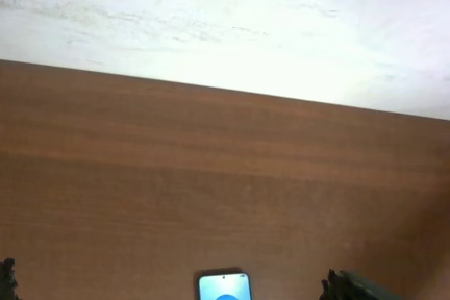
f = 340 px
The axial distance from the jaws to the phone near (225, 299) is 267 mm.
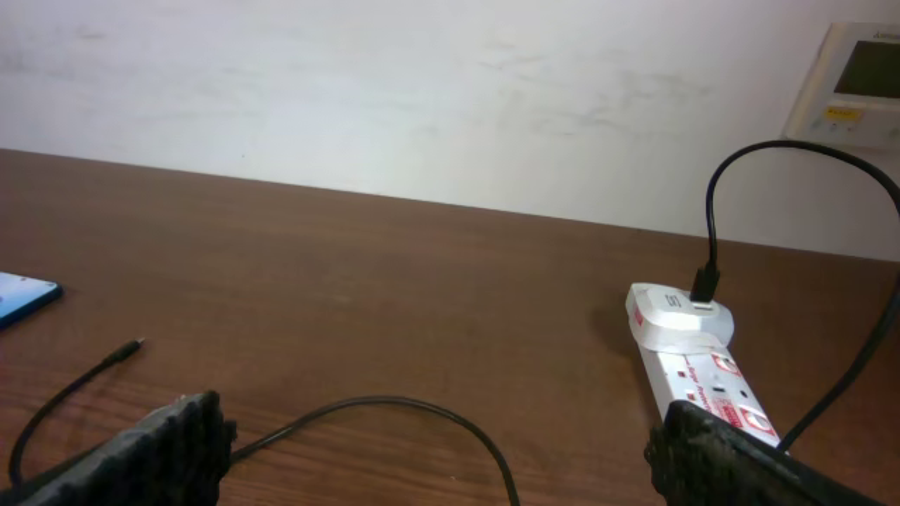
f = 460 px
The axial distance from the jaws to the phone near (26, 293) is 254 mm.
